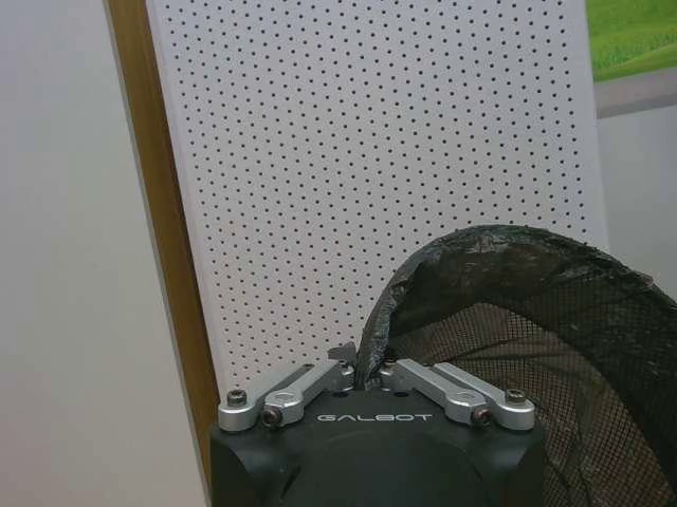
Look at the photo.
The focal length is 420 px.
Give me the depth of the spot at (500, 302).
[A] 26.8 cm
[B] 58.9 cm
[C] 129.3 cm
A
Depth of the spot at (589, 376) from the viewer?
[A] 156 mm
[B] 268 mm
B
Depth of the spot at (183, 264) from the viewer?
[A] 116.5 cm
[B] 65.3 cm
B
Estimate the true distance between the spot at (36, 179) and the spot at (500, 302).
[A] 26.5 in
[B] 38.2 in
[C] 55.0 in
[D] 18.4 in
A
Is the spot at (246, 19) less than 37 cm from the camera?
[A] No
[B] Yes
A
